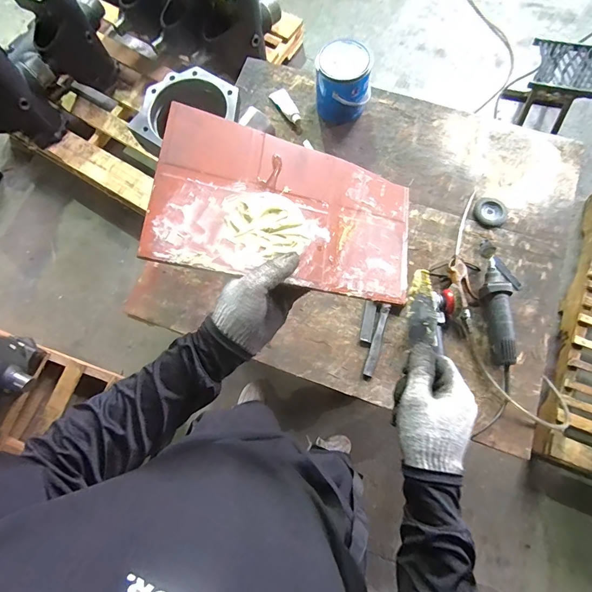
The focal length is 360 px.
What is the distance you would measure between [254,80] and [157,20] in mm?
608

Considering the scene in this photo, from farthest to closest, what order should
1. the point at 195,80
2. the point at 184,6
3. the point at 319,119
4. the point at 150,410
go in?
1. the point at 184,6
2. the point at 319,119
3. the point at 195,80
4. the point at 150,410

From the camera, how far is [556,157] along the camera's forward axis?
1.088 metres

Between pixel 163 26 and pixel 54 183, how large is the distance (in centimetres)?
84.0

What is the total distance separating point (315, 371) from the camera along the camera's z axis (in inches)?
36.49

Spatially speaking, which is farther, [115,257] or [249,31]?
[115,257]

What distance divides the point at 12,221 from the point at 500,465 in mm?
2303

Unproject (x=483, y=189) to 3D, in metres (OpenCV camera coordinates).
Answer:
(0.552, -0.312, 1.058)

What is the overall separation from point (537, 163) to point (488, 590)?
1346 mm

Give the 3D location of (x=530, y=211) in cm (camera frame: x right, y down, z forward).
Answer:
(67.4, -24.3, 103.7)

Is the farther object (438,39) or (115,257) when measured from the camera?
(438,39)

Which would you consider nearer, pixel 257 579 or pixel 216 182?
pixel 257 579

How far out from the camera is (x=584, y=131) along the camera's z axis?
172.7 centimetres

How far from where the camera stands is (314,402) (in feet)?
4.457

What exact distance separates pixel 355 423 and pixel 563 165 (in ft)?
3.737

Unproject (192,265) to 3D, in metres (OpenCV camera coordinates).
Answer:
(-0.106, -0.031, 0.368)

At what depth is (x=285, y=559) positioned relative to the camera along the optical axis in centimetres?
30.0

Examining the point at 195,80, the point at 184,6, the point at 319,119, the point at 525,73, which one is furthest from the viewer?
the point at 525,73

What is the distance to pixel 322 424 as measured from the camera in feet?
4.365

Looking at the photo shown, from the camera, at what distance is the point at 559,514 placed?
4.071 feet

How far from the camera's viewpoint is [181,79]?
678 millimetres

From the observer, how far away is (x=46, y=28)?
129.8 centimetres
